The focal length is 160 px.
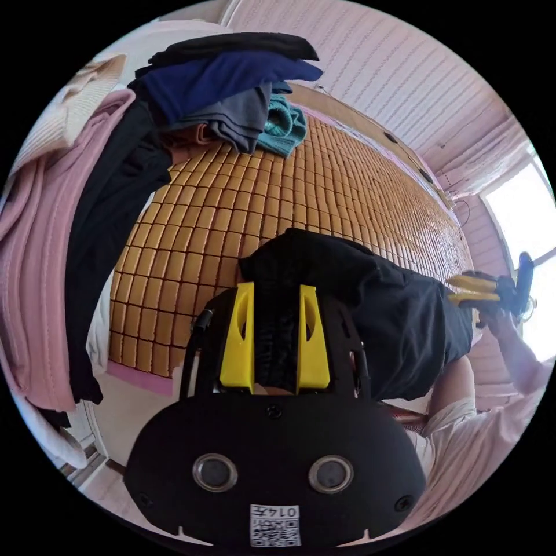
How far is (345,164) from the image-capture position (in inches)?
14.72

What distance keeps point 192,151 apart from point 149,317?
32.6 centimetres

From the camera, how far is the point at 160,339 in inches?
6.18

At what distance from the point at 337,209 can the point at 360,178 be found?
0.20 meters

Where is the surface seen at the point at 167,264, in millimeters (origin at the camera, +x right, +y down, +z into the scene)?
(-150, -25, 182)

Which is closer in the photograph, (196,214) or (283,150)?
(196,214)

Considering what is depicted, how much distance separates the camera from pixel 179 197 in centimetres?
21.1

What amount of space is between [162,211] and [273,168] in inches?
8.86

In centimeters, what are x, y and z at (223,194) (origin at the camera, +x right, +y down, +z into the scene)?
(-9.4, -14.7, 23.3)

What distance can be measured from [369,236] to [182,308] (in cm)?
36.4

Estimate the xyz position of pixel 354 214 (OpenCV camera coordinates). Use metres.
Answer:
(0.161, -0.153, 0.314)

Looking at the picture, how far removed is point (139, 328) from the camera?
5.93 inches

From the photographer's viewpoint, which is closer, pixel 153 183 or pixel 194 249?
pixel 153 183

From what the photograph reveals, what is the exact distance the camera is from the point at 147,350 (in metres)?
0.15

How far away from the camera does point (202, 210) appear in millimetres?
215

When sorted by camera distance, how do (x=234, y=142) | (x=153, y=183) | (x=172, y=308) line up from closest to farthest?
1. (x=153, y=183)
2. (x=172, y=308)
3. (x=234, y=142)

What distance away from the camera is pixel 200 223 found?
0.685 feet

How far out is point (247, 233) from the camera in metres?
0.23

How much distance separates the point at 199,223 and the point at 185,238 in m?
0.03

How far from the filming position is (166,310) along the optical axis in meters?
0.17

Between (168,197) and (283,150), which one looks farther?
(283,150)

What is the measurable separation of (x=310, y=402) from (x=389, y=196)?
0.58 meters

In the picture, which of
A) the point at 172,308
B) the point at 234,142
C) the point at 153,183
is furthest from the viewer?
the point at 234,142
